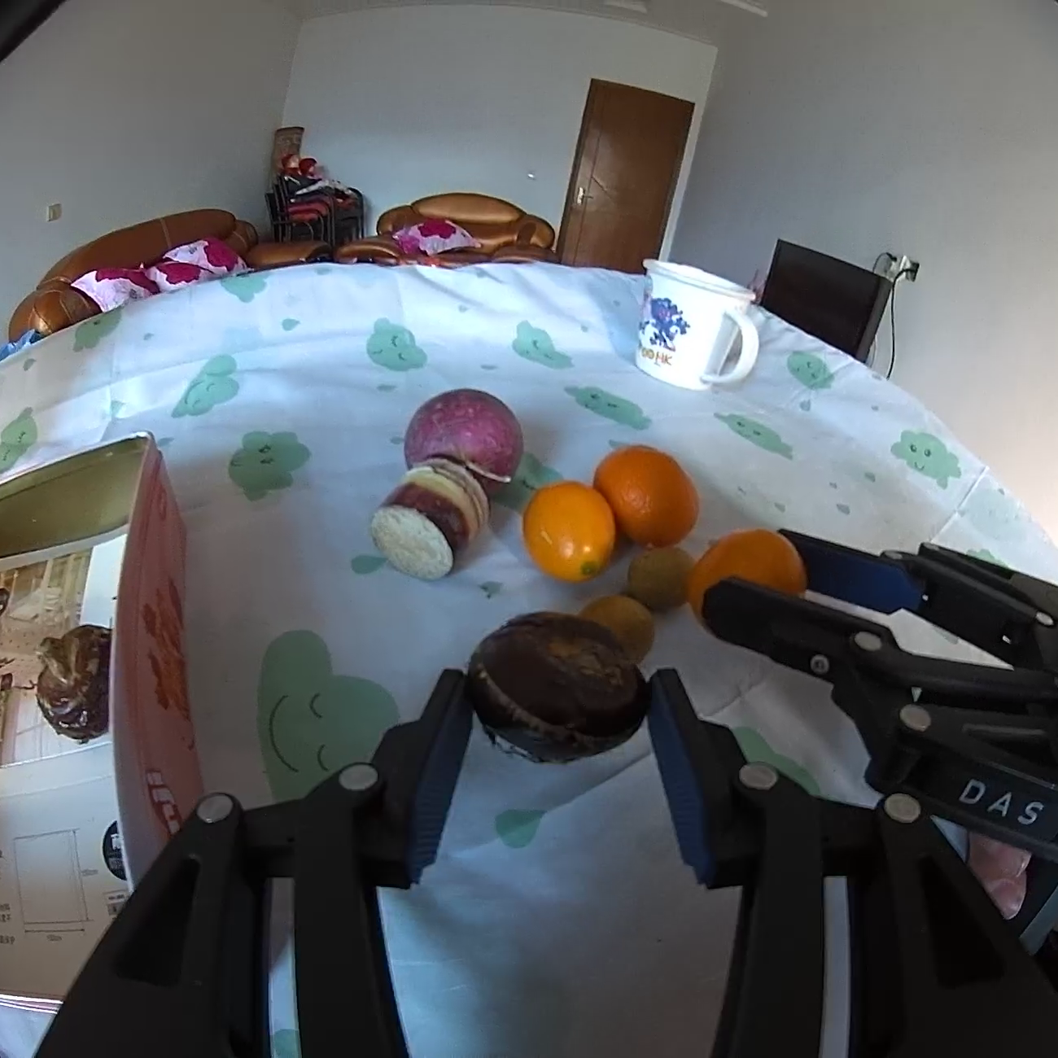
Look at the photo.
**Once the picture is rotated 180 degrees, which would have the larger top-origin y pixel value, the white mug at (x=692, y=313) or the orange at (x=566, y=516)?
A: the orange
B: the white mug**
B: the white mug

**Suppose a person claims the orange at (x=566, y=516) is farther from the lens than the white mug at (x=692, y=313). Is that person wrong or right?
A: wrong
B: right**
A: wrong

